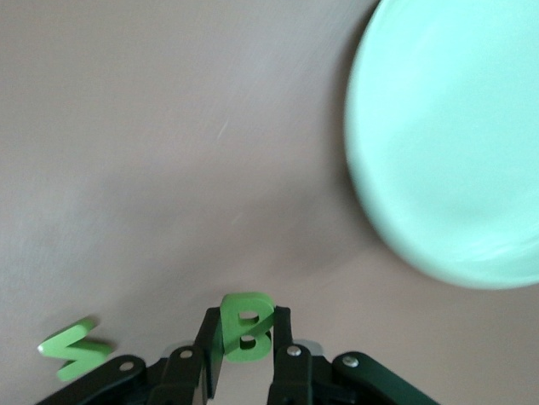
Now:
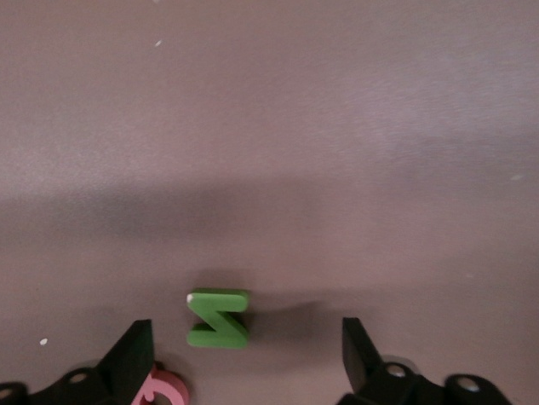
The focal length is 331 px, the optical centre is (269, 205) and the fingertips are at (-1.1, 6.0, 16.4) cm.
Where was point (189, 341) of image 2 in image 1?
[61, 379]
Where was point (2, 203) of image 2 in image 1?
out of view
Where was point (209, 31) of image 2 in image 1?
out of view
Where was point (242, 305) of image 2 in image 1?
[82, 332]
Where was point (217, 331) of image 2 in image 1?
[78, 359]
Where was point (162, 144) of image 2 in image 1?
out of view
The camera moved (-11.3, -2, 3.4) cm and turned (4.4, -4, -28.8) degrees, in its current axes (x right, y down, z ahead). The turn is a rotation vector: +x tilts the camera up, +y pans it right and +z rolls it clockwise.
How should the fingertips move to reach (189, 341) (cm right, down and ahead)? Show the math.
Match in image 1: (61, 379)
Lens distortion: small
Without the rotation = (61, 379) rotated by (-4.4, 4, 28.8) degrees = (24, 286)
Shift in x = 24 - 189 = -165 px
Pixels from centre = 24 - 269 = -245 px
Depth = (focal length * move right - pixels from centre * move ahead) / shift = (331 * (-11.3) - (-245) * 3.4) / (-165) = (-3740.3 - (-833)) / (-165) = -2907.3 / (-165) = 17.6 cm
Right of the camera = (x - centre x) * depth / focal length = (189 - 269) * 17.6 / 331 = -4.3 cm
Down from the camera = (y - centre y) * depth / focal length = (341 - 205) * 17.6 / 331 = 7.2 cm
From the fingertips = (right, down, depth) - fingertips = (-4.3, 7.2, 17.6) - (-1.1, 6.0, 16.4) = (-3.2, 1.2, 1.2) cm
Is that point where the fingertips would close? maybe
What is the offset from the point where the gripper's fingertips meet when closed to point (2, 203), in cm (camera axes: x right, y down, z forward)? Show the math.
Match in image 1: out of view, so can't triangulate
Estimated depth: about 18.0 cm
Right of the camera: about -14.7 cm
Down from the camera: about -0.1 cm
From the fingertips = (right, down, depth) - fingertips = (-14.7, -0.1, 18.0) - (-1.1, 6.0, 16.4) = (-13.6, -6.1, 1.6) cm
Is that point where the fingertips would close? no
